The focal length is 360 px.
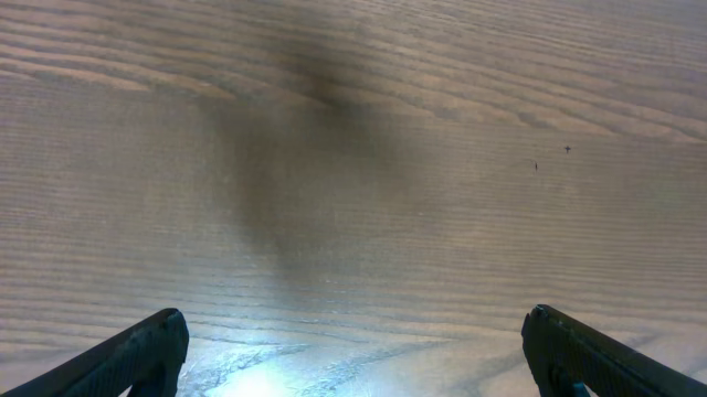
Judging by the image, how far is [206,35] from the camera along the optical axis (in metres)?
0.28

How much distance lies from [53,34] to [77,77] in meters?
0.04

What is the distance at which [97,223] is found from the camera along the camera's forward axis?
24.4 cm

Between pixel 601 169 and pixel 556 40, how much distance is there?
5.14 inches

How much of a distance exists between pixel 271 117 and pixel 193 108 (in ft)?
0.19

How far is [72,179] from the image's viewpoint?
24.5cm

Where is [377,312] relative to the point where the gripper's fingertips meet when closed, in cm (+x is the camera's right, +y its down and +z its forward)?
(1.7, 5.2, 17.5)

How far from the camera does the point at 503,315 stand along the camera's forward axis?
288mm

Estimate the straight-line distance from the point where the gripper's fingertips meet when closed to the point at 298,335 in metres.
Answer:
0.18

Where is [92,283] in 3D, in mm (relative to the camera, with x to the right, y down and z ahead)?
(-176, 57, 238)

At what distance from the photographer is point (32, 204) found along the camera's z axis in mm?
238

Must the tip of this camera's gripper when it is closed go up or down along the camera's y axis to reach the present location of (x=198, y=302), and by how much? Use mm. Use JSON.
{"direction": "down", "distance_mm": 38}

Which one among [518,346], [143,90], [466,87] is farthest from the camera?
[466,87]

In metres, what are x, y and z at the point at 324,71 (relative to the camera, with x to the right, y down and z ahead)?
(-0.026, -0.105, 0.292)

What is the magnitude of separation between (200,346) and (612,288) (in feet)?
1.11

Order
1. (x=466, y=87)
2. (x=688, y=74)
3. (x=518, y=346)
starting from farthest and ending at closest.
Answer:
(x=688, y=74), (x=466, y=87), (x=518, y=346)

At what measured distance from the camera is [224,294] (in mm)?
252

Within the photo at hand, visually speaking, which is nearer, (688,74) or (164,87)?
(164,87)

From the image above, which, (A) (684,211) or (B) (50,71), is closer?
(B) (50,71)

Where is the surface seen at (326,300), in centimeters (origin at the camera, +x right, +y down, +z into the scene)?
(-2.2, 7.5, 26.4)

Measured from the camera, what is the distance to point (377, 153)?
28.9 centimetres

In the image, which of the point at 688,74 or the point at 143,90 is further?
the point at 688,74

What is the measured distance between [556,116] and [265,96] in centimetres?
25.9

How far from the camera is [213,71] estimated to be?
27.5 centimetres

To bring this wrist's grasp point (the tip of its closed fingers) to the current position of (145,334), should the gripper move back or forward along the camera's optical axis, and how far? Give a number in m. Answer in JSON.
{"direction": "back", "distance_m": 0.017}

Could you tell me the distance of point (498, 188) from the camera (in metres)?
0.30

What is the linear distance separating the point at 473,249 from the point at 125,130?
279 millimetres
